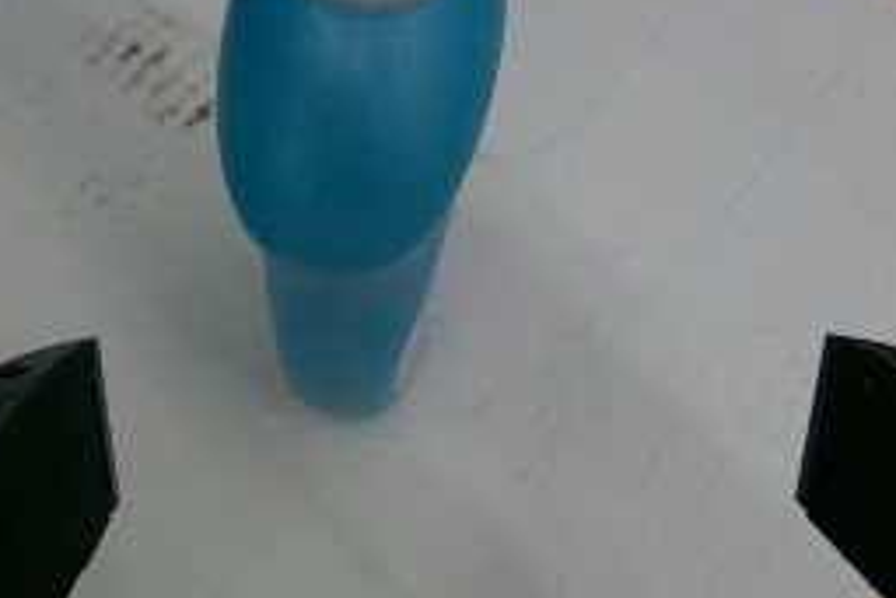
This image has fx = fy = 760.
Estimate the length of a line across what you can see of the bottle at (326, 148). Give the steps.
Actual size ≈ 4.6 cm
Endpoints: (219, 133), (465, 168)
Size in pixels = √((465 − 219)² + (168 − 133)²) = 248 px
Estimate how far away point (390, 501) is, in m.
0.270
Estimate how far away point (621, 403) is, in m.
0.284
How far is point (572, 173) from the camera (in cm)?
31.6
